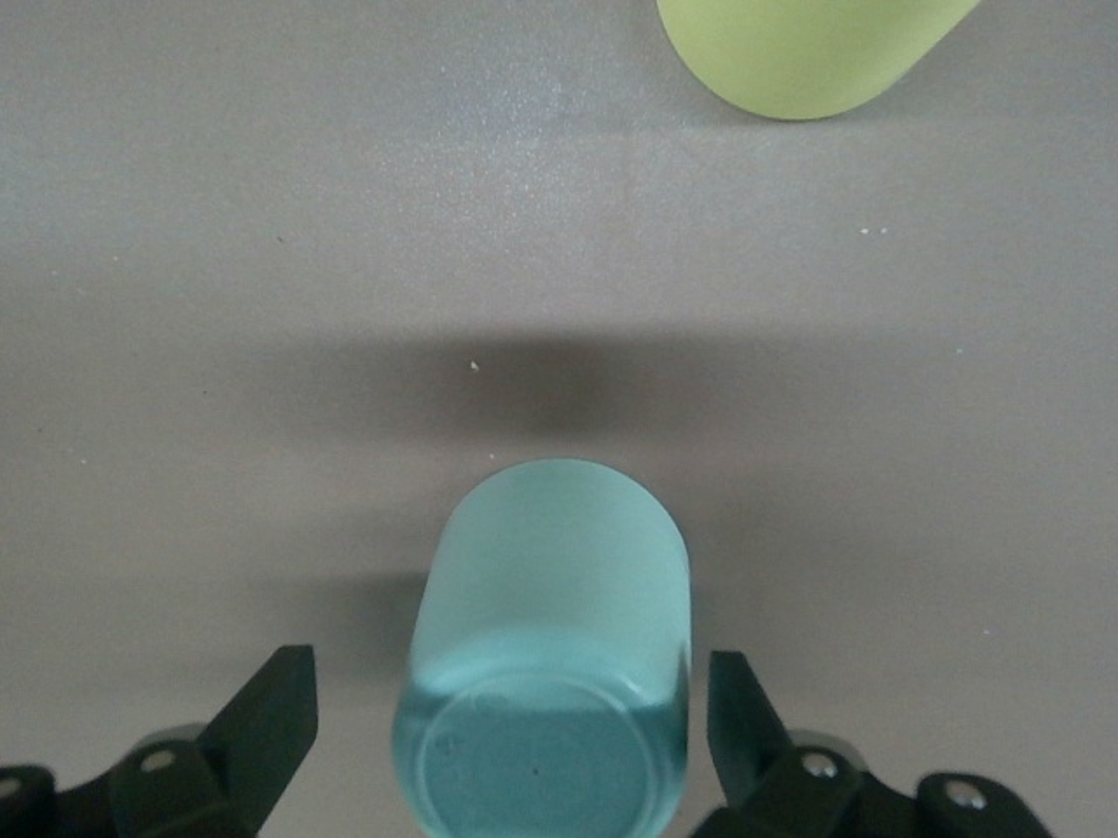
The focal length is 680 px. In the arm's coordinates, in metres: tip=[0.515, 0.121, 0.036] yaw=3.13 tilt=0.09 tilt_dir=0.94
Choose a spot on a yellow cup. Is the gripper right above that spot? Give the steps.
Yellow cup: pixel (781, 60)
Where the gripper would land: (518, 667)
Offset right in the image: about 0.059 m
Offset up in the image: about 0.138 m
Image right, in the arm's axes = (cos(yaw), sin(yaw)) = (cos(3.13), sin(3.13)) = (-1.000, 0.012)
Image up, in the arm's axes = (-sin(yaw), cos(yaw)) = (-0.012, -1.000)
Move = offset right * image right + offset up * image up = 0.059 * (-1.000, 0.012) + 0.138 * (-0.012, -1.000) = (-0.061, -0.137) m
New position = tip + move = (0.515, 0.121) + (-0.061, -0.137) = (0.454, -0.016) m
Length of the move = sqrt((-0.061)^2 + (-0.137)^2) = 0.150 m
Lined up (within 0.02 m)? 0.150 >= 0.02, so no
